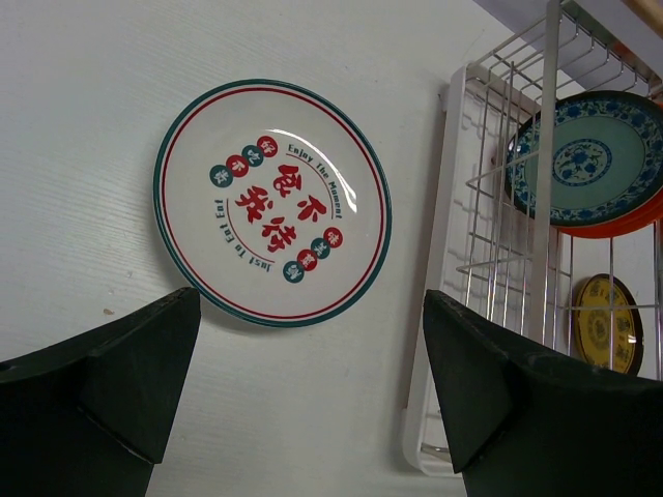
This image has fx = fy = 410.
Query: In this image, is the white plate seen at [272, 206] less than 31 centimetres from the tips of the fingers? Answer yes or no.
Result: Yes.
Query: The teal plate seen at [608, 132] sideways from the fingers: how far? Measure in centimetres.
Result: 29 centimetres right.
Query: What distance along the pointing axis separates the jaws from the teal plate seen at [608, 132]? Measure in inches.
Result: 11 inches.
